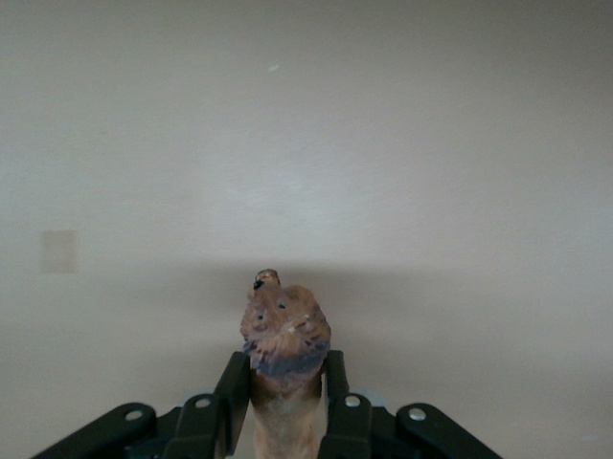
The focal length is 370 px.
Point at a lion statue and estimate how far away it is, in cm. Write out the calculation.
Pixel: (284, 349)
Edges: (250, 364), (322, 364)
Span in pixels = 322 - 250 = 72 px
Real span ≈ 2.6 cm
Distance from the camera = focal length * real span / span in pixels = 370 * 2.6 / 72 = 13.4 cm
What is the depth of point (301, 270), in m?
0.254
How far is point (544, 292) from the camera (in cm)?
25.9
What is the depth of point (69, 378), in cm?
25.1
